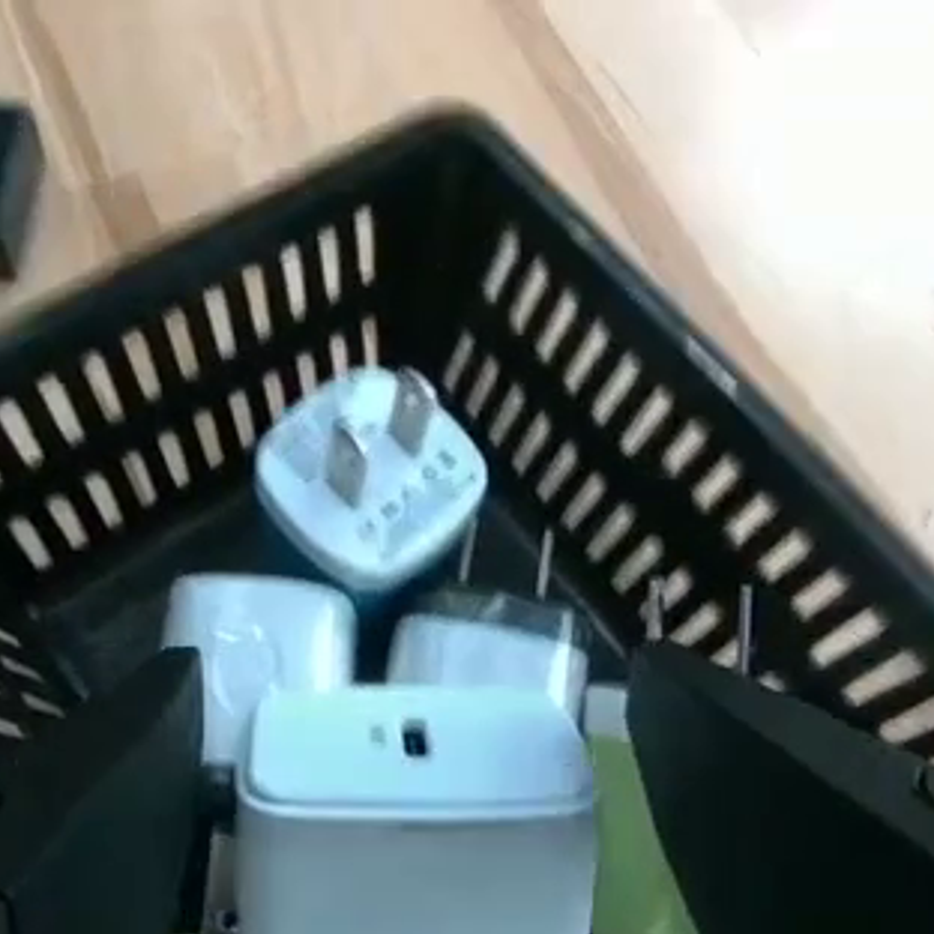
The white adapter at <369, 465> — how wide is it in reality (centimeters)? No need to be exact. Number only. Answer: 3
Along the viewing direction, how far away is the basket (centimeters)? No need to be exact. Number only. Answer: 15
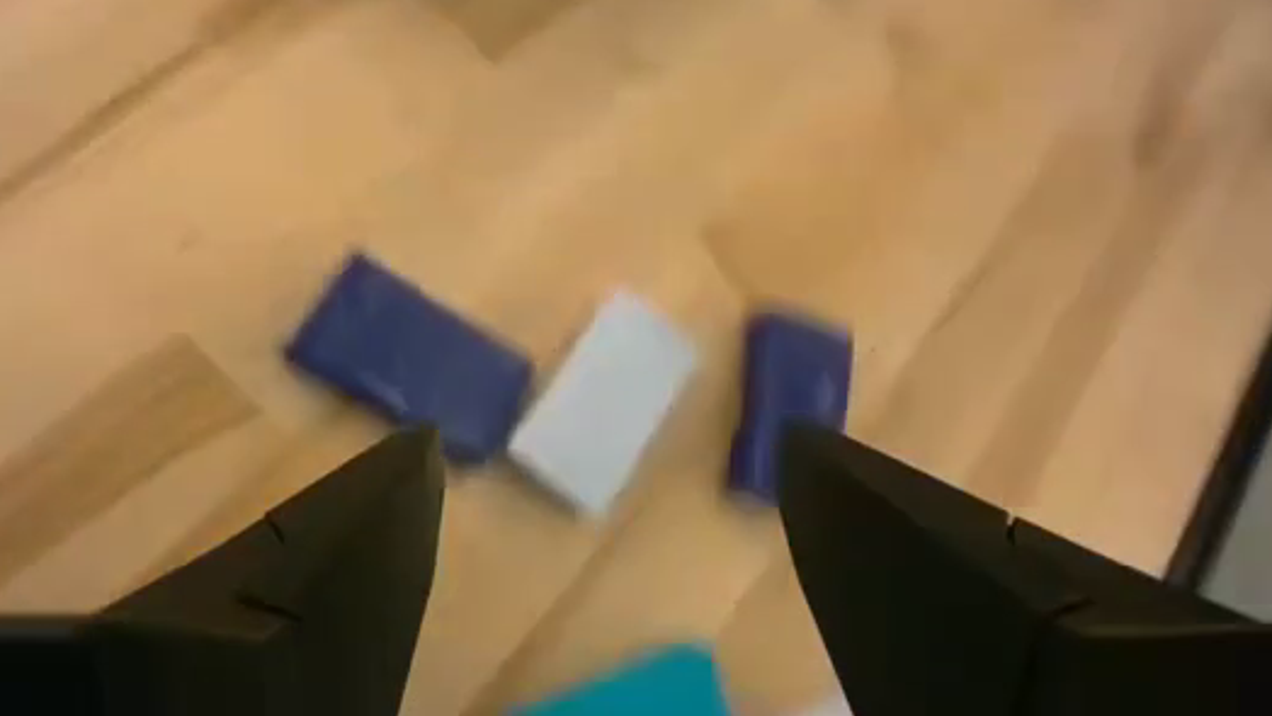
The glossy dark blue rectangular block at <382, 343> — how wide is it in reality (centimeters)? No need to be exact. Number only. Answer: 3
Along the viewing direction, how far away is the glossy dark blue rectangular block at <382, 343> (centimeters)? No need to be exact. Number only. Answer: 22
